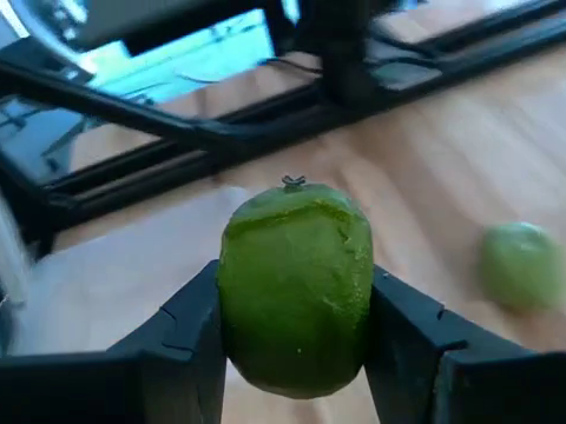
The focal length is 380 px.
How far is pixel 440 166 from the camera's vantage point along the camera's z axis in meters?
0.35

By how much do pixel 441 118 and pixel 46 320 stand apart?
0.42m

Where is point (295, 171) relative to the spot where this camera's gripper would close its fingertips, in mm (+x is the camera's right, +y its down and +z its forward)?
(7, -60, 279)

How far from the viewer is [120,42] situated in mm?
611

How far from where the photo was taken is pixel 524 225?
0.26 metres

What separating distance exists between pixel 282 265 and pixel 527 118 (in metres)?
0.37

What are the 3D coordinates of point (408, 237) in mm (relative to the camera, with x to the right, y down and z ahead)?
(100, 20, 311)

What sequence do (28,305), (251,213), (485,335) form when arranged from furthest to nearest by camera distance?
(28,305) → (251,213) → (485,335)

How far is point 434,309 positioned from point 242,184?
329 mm

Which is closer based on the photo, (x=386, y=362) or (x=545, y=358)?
(x=545, y=358)

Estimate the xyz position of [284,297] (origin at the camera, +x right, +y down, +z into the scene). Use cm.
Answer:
(0.0, 1.8, 8.1)

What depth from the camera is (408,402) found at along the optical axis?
2.83 inches

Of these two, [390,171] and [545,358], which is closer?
[545,358]

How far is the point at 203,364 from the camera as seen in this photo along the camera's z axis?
5.9cm

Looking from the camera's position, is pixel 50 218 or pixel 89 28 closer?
pixel 50 218

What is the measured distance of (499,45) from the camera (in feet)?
1.35

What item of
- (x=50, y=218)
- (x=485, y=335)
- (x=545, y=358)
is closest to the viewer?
(x=545, y=358)

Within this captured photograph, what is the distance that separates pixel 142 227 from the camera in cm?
37.2

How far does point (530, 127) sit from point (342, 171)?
17.0 cm

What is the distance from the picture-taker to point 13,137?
7.513 ft

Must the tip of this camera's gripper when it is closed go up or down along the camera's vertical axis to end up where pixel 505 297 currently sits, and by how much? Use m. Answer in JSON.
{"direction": "down", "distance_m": 0.037}

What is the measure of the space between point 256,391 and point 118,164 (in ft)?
0.98

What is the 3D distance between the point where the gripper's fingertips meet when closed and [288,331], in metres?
0.03

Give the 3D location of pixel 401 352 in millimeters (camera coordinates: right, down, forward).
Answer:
(22, 27, 74)

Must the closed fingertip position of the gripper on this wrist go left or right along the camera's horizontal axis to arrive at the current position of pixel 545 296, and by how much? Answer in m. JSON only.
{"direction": "right", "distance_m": 0.156}

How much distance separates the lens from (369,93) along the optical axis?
0.40 meters

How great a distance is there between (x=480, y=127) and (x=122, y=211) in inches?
14.68
